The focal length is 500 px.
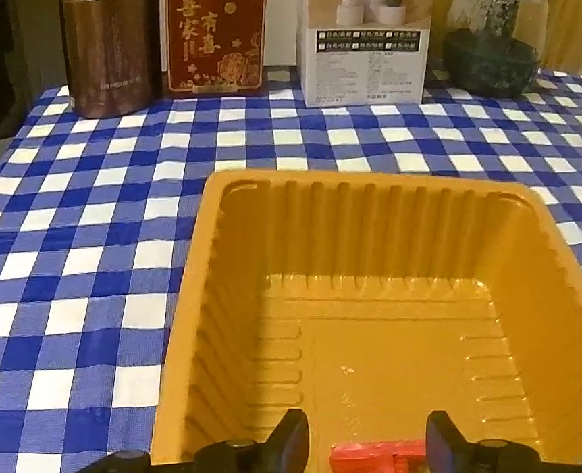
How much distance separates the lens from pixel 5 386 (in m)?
0.26

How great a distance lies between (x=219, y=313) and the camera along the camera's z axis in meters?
0.25

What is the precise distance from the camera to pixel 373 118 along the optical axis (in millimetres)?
517

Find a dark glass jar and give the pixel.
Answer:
(495, 37)

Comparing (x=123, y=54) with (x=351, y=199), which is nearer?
(x=351, y=199)

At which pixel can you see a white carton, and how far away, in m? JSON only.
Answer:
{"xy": [366, 20], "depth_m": 0.481}

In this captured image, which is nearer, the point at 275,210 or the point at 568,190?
the point at 275,210

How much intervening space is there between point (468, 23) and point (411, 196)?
0.35 meters

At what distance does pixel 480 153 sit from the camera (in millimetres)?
467

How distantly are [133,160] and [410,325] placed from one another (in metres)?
0.29

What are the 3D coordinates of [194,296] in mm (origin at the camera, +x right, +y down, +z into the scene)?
(-45, 26, 228)

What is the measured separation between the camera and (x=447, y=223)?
12.25 inches

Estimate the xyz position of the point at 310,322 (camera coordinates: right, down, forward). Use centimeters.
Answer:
(1.1, 5.2, 30.1)

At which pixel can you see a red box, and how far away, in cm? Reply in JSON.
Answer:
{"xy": [218, 27], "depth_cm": 50.3}

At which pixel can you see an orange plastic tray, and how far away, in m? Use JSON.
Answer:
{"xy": [221, 304], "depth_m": 0.257}

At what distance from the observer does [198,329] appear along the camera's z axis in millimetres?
216

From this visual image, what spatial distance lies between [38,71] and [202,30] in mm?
353

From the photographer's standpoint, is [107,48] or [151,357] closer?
[151,357]

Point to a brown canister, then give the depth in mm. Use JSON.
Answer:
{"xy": [113, 27], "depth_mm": 471}

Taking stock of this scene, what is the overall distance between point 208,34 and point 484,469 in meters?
0.51

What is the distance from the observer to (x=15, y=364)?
27.1 centimetres

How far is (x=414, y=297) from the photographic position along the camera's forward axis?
1.038 feet
